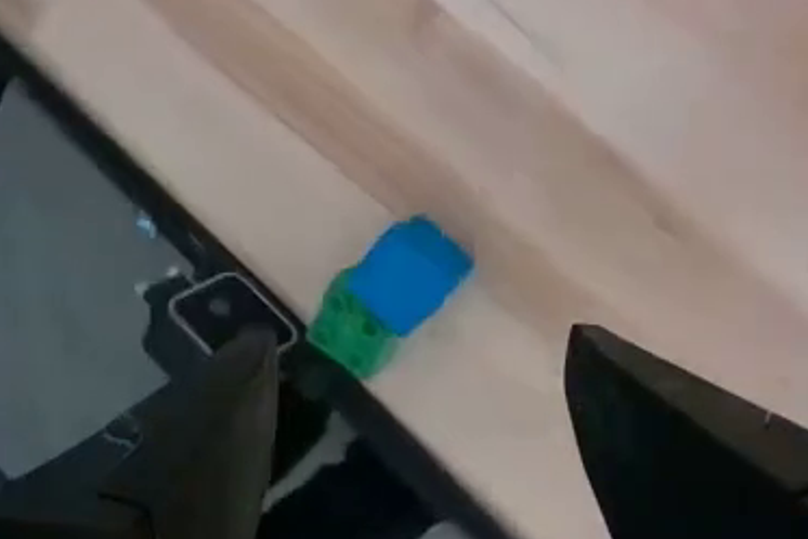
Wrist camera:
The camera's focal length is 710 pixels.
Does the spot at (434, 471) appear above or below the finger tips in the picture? below
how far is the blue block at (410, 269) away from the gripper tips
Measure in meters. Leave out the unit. 0.142
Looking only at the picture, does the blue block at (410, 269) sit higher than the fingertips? yes
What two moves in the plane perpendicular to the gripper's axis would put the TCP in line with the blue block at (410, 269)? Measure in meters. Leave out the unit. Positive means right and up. (0.003, -0.041)
